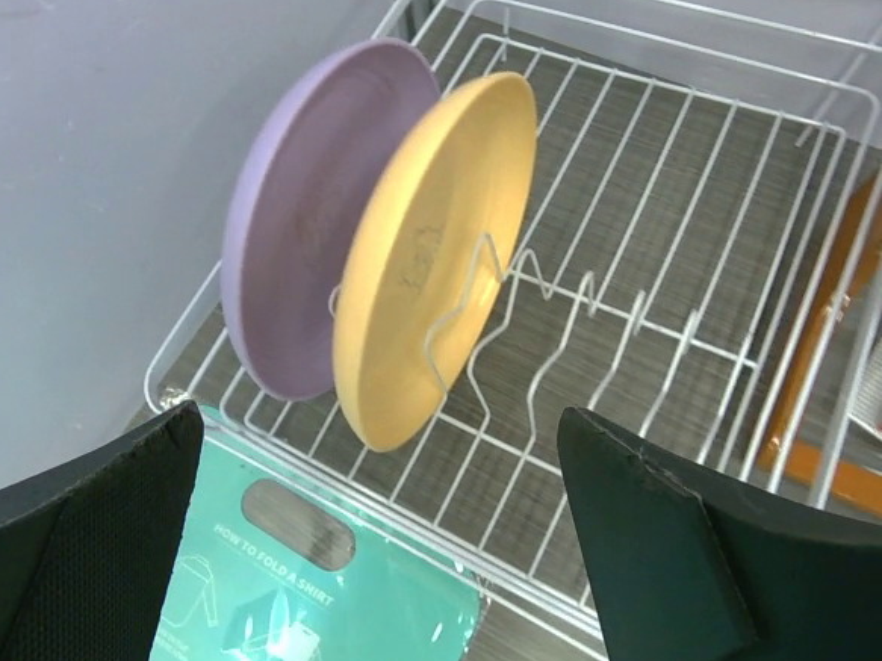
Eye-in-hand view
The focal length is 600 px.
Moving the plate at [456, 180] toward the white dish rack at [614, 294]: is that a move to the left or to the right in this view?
Right
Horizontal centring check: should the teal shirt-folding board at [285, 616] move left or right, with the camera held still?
Right
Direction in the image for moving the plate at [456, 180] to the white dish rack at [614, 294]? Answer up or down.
Down
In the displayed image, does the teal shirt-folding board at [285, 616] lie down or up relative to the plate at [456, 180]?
Down
